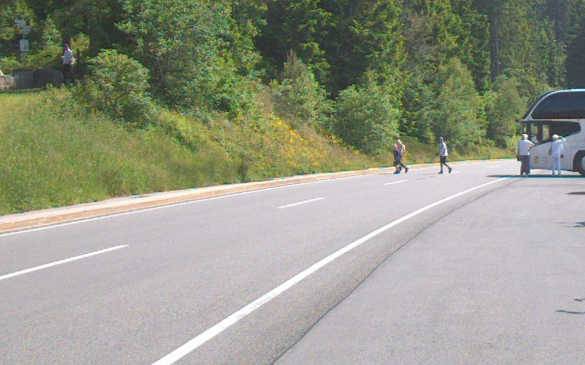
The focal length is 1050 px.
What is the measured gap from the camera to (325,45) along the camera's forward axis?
69.5 m

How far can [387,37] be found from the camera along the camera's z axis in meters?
69.3

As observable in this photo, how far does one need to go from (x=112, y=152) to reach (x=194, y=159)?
5.91 m

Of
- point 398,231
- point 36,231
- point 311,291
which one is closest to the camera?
point 311,291

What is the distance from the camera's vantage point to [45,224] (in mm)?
21539

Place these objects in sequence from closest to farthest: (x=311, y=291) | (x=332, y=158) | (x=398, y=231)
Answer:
(x=311, y=291)
(x=398, y=231)
(x=332, y=158)

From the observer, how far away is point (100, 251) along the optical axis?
14919mm

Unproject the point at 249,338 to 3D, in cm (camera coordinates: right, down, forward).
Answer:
(-31, 110, 800)

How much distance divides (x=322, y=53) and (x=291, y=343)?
199 ft

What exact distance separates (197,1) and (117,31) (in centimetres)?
331

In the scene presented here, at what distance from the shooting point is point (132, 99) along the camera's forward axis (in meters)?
36.9

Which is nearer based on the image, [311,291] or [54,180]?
[311,291]

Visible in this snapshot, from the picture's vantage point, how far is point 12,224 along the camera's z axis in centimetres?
2037

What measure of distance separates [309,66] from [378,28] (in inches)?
236

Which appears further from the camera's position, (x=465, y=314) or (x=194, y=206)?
(x=194, y=206)

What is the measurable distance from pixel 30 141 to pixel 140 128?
8.02 metres

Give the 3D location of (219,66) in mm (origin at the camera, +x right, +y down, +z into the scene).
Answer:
(-3269, -4985, 47826)

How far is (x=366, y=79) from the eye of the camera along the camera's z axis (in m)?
67.0

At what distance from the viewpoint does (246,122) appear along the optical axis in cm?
4812

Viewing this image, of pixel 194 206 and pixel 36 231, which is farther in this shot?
pixel 194 206

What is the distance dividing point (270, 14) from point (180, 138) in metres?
36.3

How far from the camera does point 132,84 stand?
119 feet

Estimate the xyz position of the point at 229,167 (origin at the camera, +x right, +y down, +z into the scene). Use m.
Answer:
(-2.35, -0.55, 40.44)
